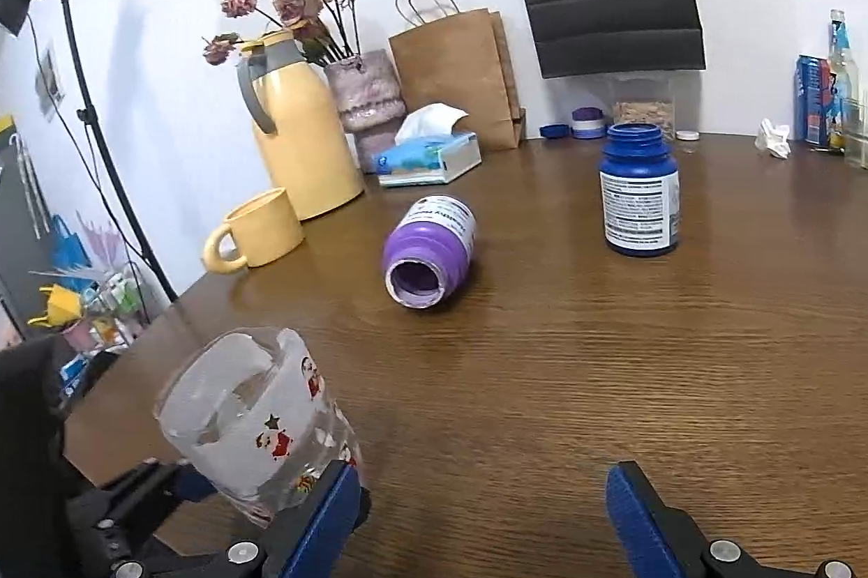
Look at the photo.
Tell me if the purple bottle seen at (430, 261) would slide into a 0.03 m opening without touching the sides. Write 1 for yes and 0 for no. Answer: 0
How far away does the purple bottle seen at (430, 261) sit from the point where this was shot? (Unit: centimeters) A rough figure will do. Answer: Around 28 cm
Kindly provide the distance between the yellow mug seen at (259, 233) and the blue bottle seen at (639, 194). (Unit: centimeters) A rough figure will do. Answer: Around 44 cm
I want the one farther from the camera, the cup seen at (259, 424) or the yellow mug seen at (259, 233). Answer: The yellow mug
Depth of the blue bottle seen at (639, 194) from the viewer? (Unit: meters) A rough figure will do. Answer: Around 0.28 m
